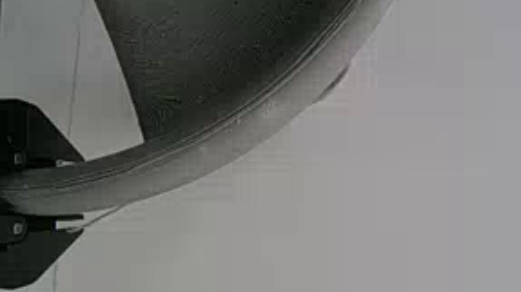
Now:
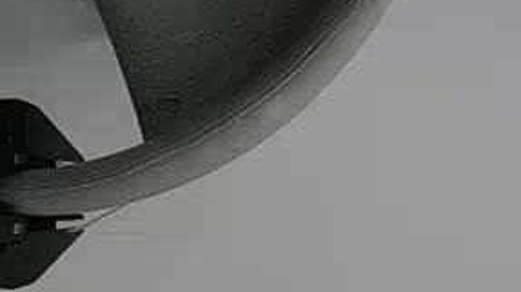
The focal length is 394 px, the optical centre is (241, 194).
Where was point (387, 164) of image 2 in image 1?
[505, 227]
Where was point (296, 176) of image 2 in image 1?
[423, 234]
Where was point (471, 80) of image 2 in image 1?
out of view
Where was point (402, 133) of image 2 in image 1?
[520, 200]
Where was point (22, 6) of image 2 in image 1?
hidden
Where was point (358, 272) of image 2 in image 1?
out of view
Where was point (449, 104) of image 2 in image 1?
out of view
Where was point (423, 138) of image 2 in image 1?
out of view
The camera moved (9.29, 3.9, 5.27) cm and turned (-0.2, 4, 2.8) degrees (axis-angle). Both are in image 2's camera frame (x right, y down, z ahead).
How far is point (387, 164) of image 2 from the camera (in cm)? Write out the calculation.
Same point in image 1: (505, 227)
Lens distortion: small
Without the rotation = (505, 227) rotated by (0.2, -4, -2.8) degrees = (468, 213)
Parallax in x = 468 - 387 = 81 px
Pixels from centre = 468 - 241 = 227 px
Depth = (focal length * move right - pixels from centre * move ahead) / parallax = (394 * 9.29 - 227 * 5.27) / 81 = (3660.26 - 1196.29) / 81 = 2463.97 / 81 = 30.4 cm
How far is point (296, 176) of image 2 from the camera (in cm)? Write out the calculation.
Same point in image 1: (423, 234)
Lens distortion: small
Without the rotation = (423, 234) rotated by (0.2, -4, -2.8) degrees = (392, 223)
Parallax in x = 392 - 296 = 96 px
Pixels from centre = 392 - 241 = 151 px
Depth = (focal length * move right - pixels from centre * move ahead) / parallax = (394 * 9.29 - 151 * 5.27) / 96 = (3660.26 - 795.77) / 96 = 2864.49 / 96 = 29.8 cm
